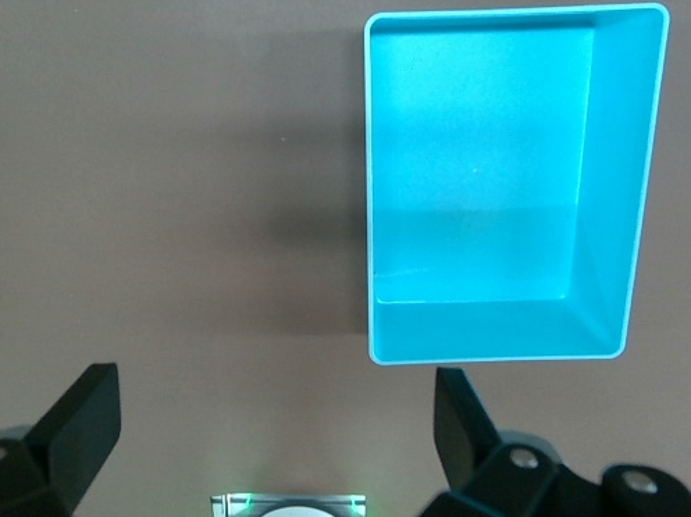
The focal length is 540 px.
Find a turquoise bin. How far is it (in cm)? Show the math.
Location: (510, 117)
Endpoints: (368, 185), (647, 181)
Size in pixels = √((647 - 368)² + (185 - 181)²) = 279 px
Actual size ≈ 25.5 cm
Depth = focal length × actual size / size in pixels = 540 × 25.5 / 279 = 49.4 cm
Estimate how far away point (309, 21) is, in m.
0.53
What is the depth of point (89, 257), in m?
0.60
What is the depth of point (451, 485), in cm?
12.8
